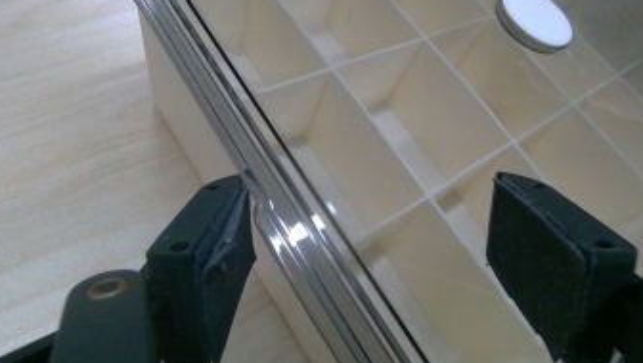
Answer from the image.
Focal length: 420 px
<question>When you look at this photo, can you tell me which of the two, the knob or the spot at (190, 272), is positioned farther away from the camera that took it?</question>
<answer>The knob lies farther out.</answer>
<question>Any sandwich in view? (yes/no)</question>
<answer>no</answer>
